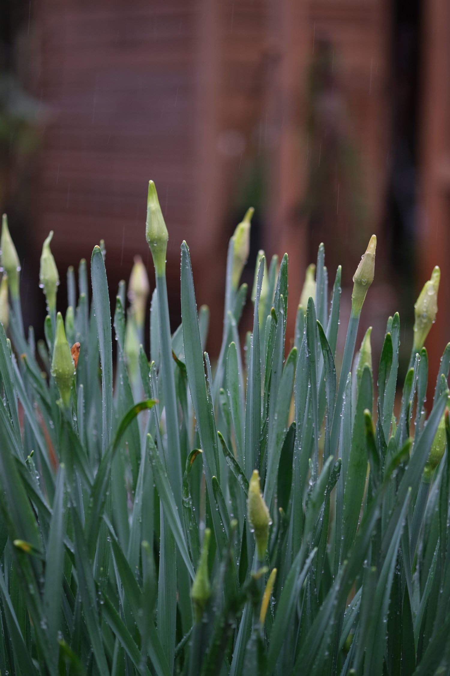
Q1. Depth estimate for the green flower stem at (170, 391), please. Use a full sentence.
A1. In this image, the depth of the green flower stem at (170, 391) is roughly 0.549 m.

Q2. Depth of the papery bud covering at (62, 361) from the viewer? Use a full sentence.
A2. The range from the camera to the papery bud covering at (62, 361) is 0.504 m.

Q3. Is the bud sheath at (156, 231) less than 0.4 m away from where the picture was taken? Write 1 for yes and 0 for no.
A3. 0

Q4. From the camera, how far is pixel (189, 325)? Use a full sentence.
A4. The z-distance from the camera to pixel (189, 325) is 0.533 m.

Q5. what is distance between the narrow green leaf at (253, 390) and the green flower stem at (170, 391)
Use a full sentence.
A5. Between the narrow green leaf at (253, 390) and the green flower stem at (170, 391), the distance is 0.044 m.

